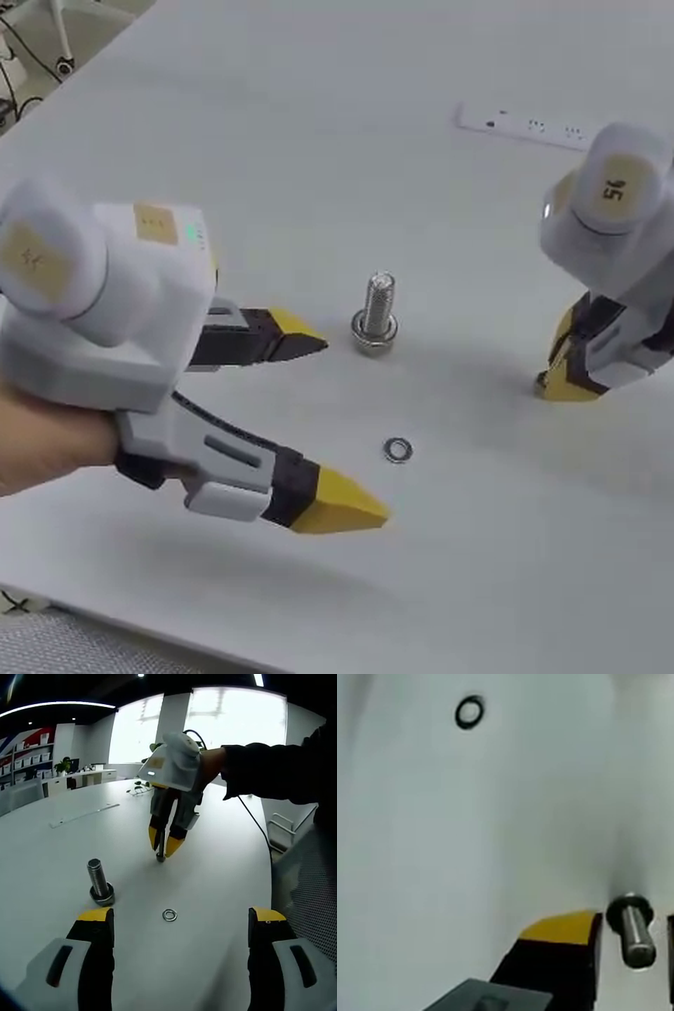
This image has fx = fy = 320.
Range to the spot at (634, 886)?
0.131 m
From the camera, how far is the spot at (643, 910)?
0.126 m
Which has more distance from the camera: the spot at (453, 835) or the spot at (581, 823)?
The spot at (453, 835)
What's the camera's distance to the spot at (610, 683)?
0.133 m
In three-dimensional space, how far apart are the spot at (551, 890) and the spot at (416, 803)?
0.084 m
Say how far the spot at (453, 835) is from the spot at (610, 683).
0.109 m
